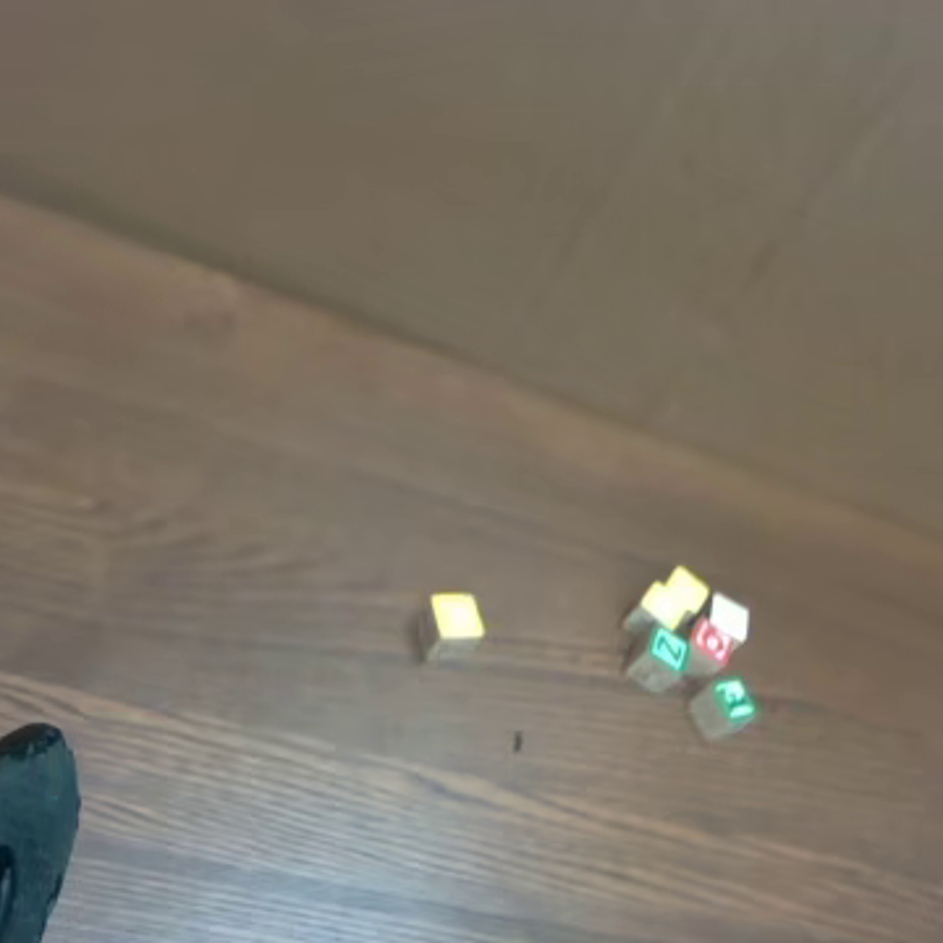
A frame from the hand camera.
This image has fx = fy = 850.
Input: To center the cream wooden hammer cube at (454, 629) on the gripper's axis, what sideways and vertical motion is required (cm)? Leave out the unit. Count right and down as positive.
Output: [-3.2, 24.4]
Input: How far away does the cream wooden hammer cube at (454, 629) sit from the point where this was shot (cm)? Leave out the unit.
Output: 52.3
